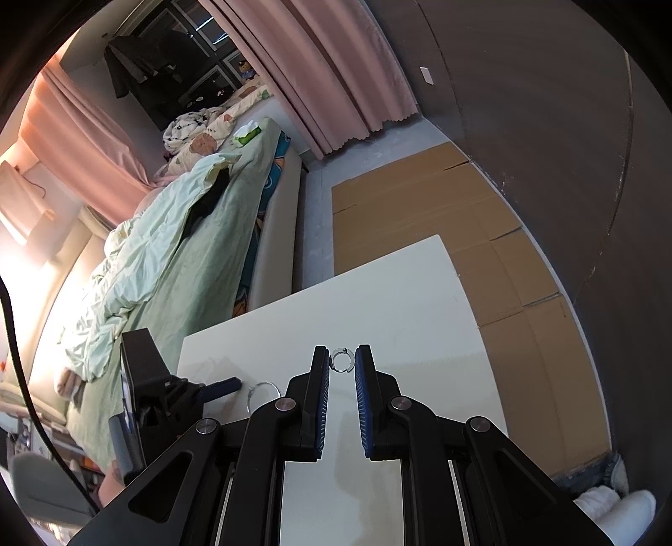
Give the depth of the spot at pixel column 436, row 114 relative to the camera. 1.03m
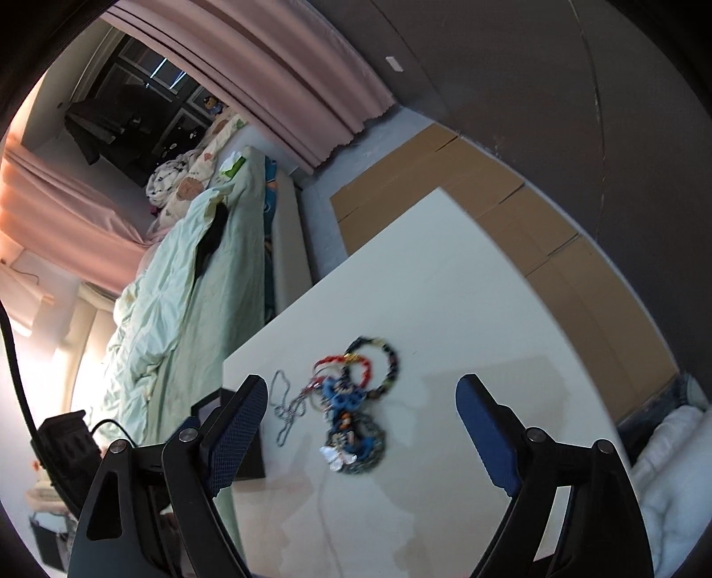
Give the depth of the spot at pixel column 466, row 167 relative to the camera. 0.85m
